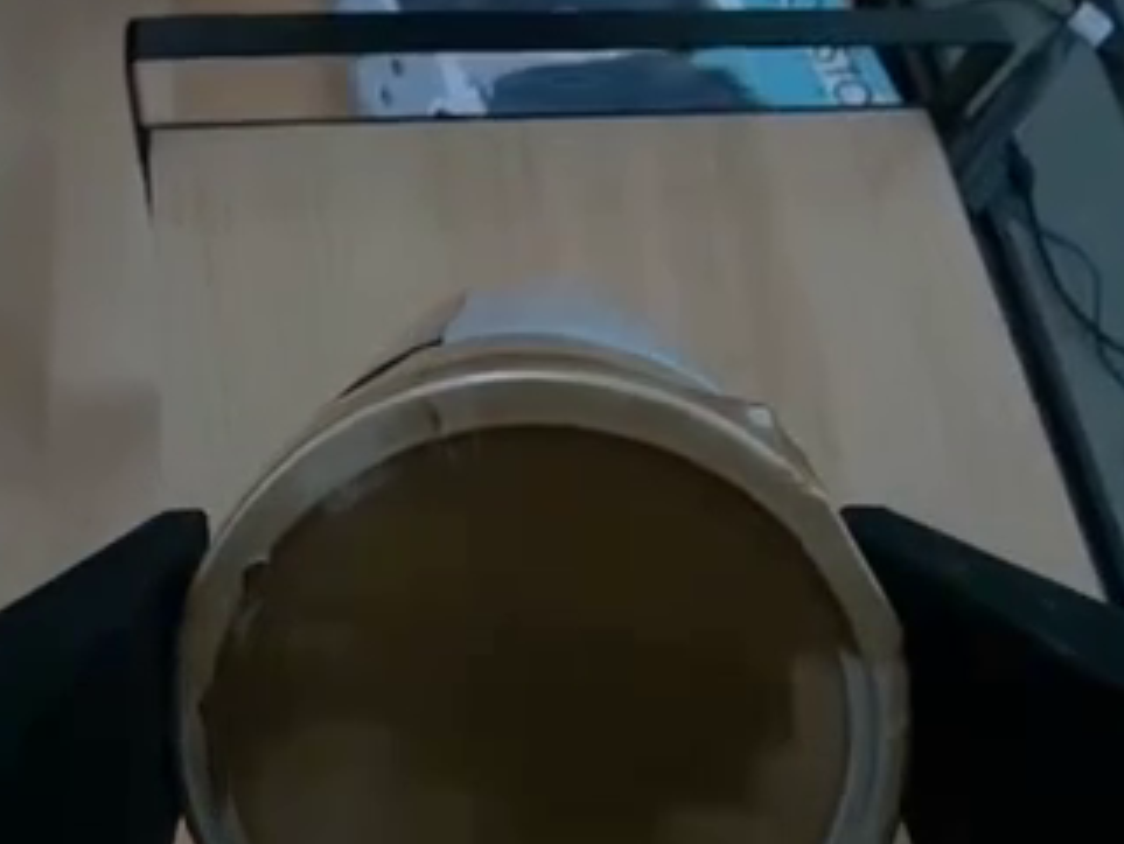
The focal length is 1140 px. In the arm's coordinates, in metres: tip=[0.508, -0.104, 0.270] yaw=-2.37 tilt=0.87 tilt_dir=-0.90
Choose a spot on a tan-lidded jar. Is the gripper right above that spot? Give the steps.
Tan-lidded jar: at (544, 681)
Where the gripper would land: (530, 554)
Error right in the picture ≈ -0.003 m
Error up in the picture ≈ -0.016 m
Picture right, in the arm's axes = (cos(yaw), sin(yaw)) = (cos(-2.37), sin(-2.37)) = (-0.717, -0.697)
Picture up, in the arm's axes = (-sin(yaw), cos(yaw)) = (0.697, -0.717)
Move = error right · picture right + error up · picture up = -0.003 · (-0.717, -0.697) + (-0.016) · (0.697, -0.717) = (-0.009, 0.014) m
Goal = tip + move = (0.508, -0.104) + (-0.009, 0.014) = (0.499, -0.090) m
Distance to move = √((-0.009)² + 0.014²) = 0.017 m
Lined up (within 0.02 m)? 0.017 < 0.02, so yes
